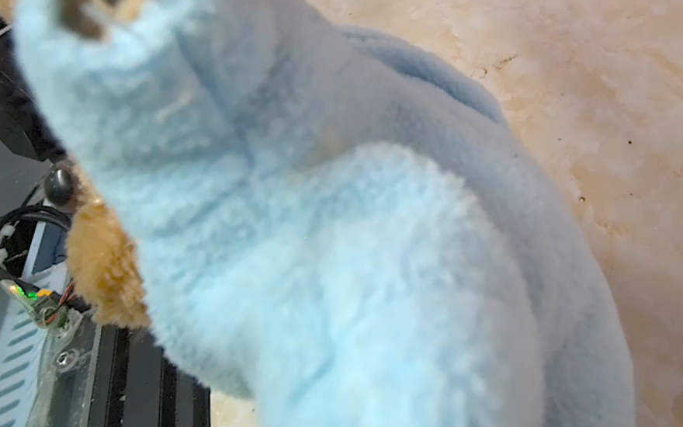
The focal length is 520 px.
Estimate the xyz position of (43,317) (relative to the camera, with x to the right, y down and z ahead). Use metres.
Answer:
(-0.173, 0.052, 0.369)

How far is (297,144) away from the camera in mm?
65

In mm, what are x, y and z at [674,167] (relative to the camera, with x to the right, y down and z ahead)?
(198, -24, 283)

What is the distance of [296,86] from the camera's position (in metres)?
0.07

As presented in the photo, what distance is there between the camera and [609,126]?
31.7 cm

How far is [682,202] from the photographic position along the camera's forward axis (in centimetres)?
27.0

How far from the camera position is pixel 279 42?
0.06 meters

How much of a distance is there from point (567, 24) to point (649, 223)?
197 millimetres

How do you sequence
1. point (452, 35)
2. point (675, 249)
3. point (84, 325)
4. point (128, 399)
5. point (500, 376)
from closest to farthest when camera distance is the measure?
point (500, 376)
point (675, 249)
point (128, 399)
point (84, 325)
point (452, 35)

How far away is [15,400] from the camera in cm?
35.7

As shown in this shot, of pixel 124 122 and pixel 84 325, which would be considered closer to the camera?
pixel 124 122

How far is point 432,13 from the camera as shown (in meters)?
0.47

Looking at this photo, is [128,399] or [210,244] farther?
[128,399]

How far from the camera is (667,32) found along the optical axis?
347 mm

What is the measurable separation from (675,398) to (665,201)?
0.336 ft

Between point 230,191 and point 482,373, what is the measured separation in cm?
3.4

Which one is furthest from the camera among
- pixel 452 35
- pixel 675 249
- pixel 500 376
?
pixel 452 35

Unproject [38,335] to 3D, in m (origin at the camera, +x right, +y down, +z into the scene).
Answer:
(-0.180, 0.064, 0.381)

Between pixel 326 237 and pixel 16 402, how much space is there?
1.154 ft

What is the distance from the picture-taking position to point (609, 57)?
0.35 metres

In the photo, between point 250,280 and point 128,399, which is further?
point 128,399

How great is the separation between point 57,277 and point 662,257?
1.260 feet

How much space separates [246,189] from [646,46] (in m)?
0.39
